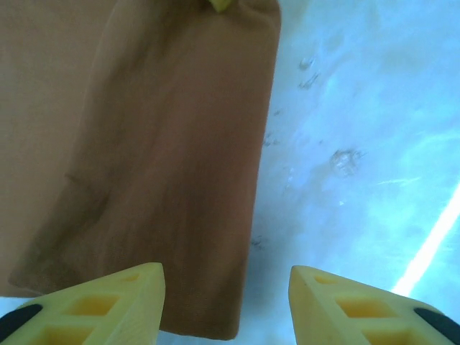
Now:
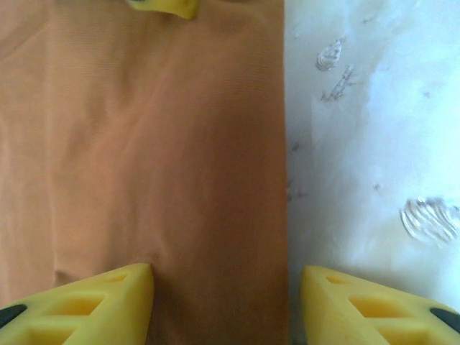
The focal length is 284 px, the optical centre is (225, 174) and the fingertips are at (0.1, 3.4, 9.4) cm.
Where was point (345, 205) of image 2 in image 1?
[300, 151]
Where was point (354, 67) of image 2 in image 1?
[320, 73]
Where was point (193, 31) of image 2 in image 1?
[219, 22]
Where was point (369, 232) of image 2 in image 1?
[311, 169]
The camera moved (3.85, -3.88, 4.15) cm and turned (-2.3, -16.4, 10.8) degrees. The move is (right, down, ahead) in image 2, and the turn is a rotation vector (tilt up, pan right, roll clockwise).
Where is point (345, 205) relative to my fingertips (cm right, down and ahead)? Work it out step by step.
In image 1: (300, 151)
Lens distortion: small
Without the rotation = (300, 151) rotated by (2.3, 16.4, -10.8) degrees = (389, 112)
Disparity in y = 112 - 205 = -93 px
Pixels from centre = 112 - 174 = -62 px
Depth = (focal length * move down - pixels from centre * move ahead) / disparity = (284 * (-3.88) - (-62) * 4.15) / (-93) = (-1101.92 - (-257.3)) / (-93) = -844.62 / (-93) = 9.1 cm
Right of the camera = (x - centre x) * depth / focal length = (345 - 225) * 9.1 / 284 = 3.8 cm
Down from the camera = (y - centre y) * depth / focal length = (205 - 174) * 9.1 / 284 = 1.0 cm
From the fingertips = (right, down, depth) - fingertips = (3.8, 1.0, 9.1) - (0.1, 3.4, 9.4) = (3.7, -2.4, -0.3) cm
Is that point where the fingertips would close? no
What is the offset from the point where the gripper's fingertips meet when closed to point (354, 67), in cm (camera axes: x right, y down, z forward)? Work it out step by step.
In image 1: (320, 73)
Lens distortion: small
Without the rotation = (320, 73) rotated by (2.3, 16.4, -10.8) degrees = (398, 17)
Disparity in y = 17 - 67 = -50 px
Pixels from centre = 17 - 174 = -157 px
Depth = (focal length * move down - pixels from centre * move ahead) / disparity = (284 * (-3.88) - (-157) * 4.15) / (-50) = (-1101.92 - (-651.55)) / (-50) = -450.37 / (-50) = 9.0 cm
Right of the camera = (x - centre x) * depth / focal length = (354 - 225) * 9.0 / 284 = 4.1 cm
Down from the camera = (y - centre y) * depth / focal length = (67 - 174) * 9.0 / 284 = -3.4 cm
From the fingertips = (right, down, depth) - fingertips = (4.1, -3.4, 9.0) - (0.1, 3.4, 9.4) = (4.0, -6.8, -0.4) cm
Is that point where the fingertips would close? no
